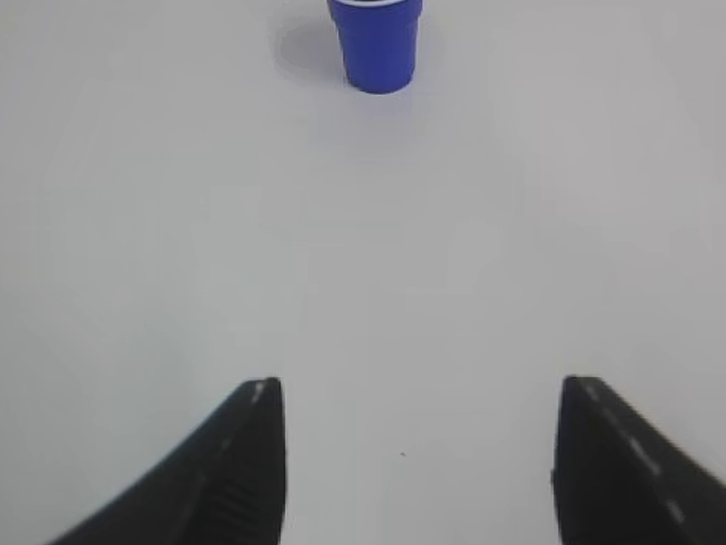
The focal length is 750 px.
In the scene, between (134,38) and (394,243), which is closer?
(394,243)

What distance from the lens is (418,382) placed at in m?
0.386

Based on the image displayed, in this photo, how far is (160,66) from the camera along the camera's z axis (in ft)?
1.826

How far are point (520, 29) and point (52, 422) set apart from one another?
1.339ft

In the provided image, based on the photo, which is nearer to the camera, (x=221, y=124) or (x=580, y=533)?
(x=580, y=533)

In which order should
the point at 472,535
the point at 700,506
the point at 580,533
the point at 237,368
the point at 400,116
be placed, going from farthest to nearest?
the point at 400,116 > the point at 237,368 > the point at 472,535 > the point at 580,533 > the point at 700,506

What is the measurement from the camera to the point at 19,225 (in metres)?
0.472

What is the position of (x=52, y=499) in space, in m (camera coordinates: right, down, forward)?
(-0.143, 0.105, 0.366)

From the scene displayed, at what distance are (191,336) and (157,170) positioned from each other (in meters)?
0.134

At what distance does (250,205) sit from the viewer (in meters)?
0.468

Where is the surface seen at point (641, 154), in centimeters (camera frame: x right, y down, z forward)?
(17.8, -7.5, 46.8)

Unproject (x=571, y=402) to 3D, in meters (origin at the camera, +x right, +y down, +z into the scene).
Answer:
(0.030, 0.019, 0.108)

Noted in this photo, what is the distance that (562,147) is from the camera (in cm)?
47.7

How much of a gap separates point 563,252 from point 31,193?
332 mm

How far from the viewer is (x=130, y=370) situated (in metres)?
0.404

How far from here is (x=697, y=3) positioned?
556mm

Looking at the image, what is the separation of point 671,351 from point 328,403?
0.178m

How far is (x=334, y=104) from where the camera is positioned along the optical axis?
20.42 inches

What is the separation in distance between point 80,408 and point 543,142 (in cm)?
31.4

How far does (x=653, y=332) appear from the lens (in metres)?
0.391

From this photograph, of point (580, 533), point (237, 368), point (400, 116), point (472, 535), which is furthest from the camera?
point (400, 116)

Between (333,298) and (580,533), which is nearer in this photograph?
(580,533)

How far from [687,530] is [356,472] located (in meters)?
0.296
